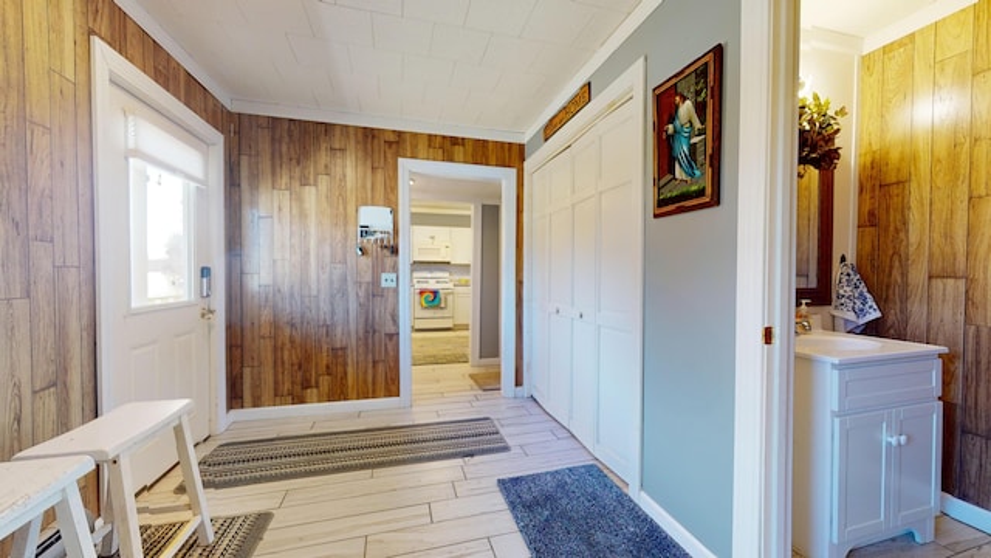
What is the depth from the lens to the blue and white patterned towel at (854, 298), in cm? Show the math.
Edges: (841, 256), (877, 319)
Physical span across the view ~ 40.0 cm
Apparent span = sqrt((877 - 841)**2 + (319 - 256)**2) = 73 px
Focal length ~ 370 px
Distance = focal length * physical span / apparent span = 370 * 40.0 / 73 = 202.7 cm
